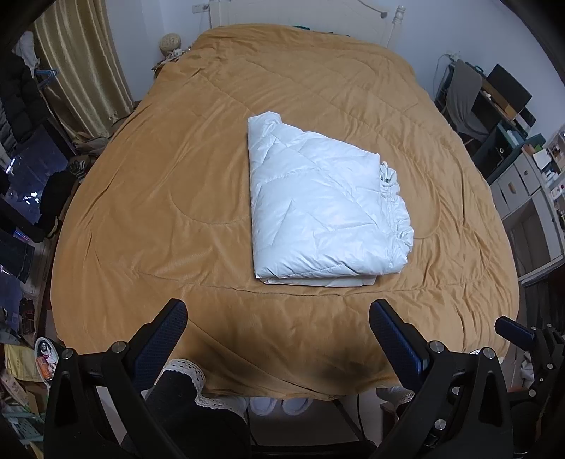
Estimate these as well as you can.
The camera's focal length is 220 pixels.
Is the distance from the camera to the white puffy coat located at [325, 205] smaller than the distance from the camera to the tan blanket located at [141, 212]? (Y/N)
Y
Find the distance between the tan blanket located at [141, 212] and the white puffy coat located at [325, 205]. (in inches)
About 16.1 inches
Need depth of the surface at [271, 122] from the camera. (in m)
About 0.459 metres
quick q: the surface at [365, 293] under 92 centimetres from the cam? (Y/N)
Y
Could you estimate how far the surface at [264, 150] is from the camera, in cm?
About 43.8 centimetres
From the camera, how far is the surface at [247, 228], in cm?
About 44.0 centimetres
